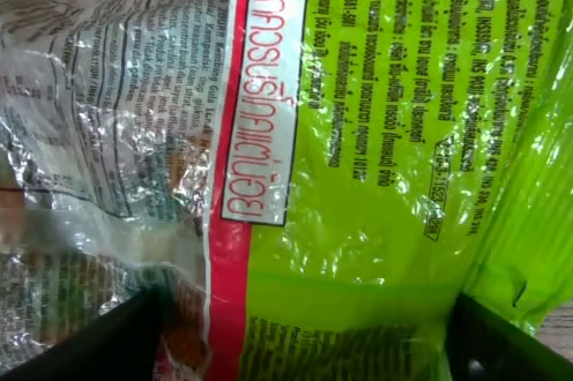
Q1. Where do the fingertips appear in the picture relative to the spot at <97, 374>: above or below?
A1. above

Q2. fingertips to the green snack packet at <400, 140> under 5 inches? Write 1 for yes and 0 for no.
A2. 1

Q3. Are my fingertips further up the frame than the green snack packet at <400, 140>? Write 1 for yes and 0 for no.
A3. 0

